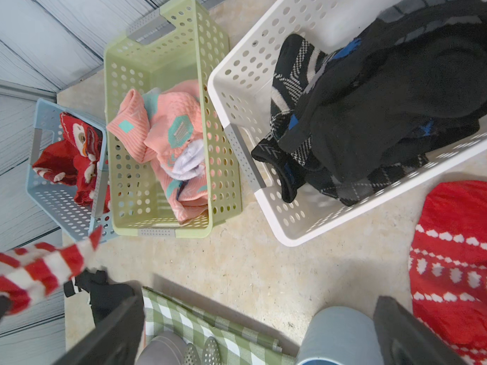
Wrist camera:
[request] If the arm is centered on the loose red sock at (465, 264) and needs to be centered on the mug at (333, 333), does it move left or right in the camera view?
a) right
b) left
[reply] b
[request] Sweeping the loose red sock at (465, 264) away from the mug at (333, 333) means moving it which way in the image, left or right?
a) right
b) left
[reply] a
